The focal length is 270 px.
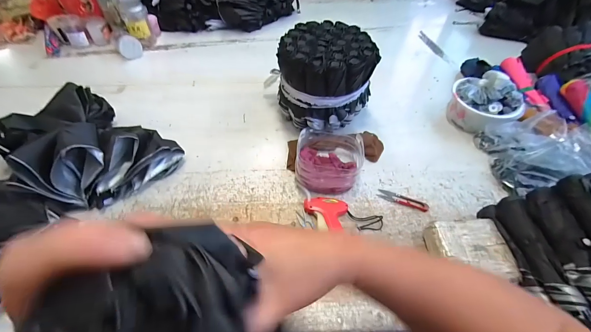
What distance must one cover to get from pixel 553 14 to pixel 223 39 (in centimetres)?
147.1

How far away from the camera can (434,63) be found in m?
1.065

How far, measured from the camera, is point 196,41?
1200mm

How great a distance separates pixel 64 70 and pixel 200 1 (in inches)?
25.07

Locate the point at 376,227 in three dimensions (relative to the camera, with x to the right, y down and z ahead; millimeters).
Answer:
(181, 138, 597)

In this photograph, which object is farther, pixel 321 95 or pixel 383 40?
pixel 383 40

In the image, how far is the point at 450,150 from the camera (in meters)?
0.739

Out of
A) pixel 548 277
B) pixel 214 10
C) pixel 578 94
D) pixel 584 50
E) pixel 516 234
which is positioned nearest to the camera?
pixel 548 277

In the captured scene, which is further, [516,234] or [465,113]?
[465,113]

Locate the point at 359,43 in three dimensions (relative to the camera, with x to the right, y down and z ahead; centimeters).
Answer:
(16.5, -31.4, 67.9)

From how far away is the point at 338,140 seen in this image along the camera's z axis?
729 millimetres

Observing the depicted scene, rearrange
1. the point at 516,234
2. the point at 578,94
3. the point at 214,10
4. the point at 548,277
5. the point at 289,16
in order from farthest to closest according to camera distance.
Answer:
the point at 289,16
the point at 214,10
the point at 578,94
the point at 516,234
the point at 548,277

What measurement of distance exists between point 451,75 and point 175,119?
1016mm

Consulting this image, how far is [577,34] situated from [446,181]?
728 mm

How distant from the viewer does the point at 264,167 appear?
70.7 cm

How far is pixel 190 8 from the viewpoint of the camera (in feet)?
3.853

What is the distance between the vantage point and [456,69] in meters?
1.042

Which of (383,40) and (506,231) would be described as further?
(383,40)

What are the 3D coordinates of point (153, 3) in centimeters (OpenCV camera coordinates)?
(-66.6, -76.6, 124.8)

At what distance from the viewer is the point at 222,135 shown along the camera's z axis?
79.3cm

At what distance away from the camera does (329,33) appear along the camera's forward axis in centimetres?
71.4

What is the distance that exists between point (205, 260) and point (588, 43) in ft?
4.111

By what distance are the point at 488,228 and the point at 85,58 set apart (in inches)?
59.74
